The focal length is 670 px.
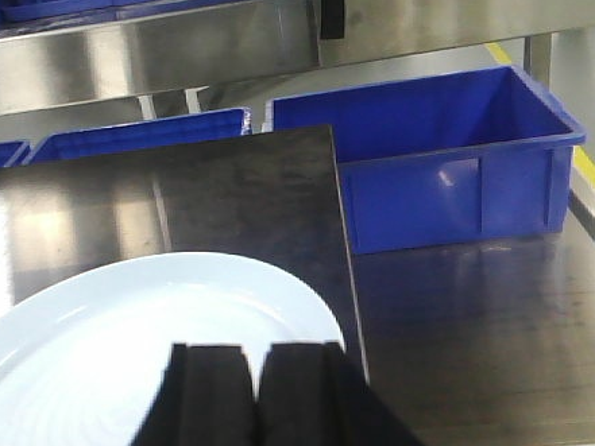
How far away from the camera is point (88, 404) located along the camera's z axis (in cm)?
28.8

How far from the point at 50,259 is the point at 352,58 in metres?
0.264

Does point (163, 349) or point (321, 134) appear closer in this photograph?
point (163, 349)

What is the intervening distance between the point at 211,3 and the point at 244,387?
1.448ft

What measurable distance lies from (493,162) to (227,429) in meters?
1.012

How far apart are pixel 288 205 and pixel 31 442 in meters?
0.214

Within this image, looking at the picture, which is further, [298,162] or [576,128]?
[576,128]

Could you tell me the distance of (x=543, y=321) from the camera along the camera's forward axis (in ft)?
3.096

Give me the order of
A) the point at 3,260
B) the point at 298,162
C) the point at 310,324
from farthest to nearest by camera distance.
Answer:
the point at 298,162
the point at 3,260
the point at 310,324

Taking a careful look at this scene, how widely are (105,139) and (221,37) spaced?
0.818 metres

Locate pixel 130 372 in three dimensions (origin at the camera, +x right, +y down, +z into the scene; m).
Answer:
(-0.076, 0.068, 0.303)

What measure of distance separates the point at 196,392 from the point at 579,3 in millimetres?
475

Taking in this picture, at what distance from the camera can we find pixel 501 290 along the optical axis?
1017 millimetres

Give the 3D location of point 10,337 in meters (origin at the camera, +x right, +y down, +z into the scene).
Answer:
(-0.140, 0.056, 0.322)

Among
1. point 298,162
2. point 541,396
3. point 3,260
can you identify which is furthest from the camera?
point 541,396

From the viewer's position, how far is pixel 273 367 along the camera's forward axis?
0.106 metres

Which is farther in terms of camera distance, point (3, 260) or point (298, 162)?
point (298, 162)

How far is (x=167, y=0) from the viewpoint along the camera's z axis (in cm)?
65.3

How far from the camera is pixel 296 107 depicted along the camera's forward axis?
127.7 centimetres

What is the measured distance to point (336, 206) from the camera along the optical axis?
0.421 metres

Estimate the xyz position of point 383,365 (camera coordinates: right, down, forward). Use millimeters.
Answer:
(115, 191, 909)

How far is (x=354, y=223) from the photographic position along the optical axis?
1108 mm

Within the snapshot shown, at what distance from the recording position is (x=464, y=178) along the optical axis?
1.063 metres
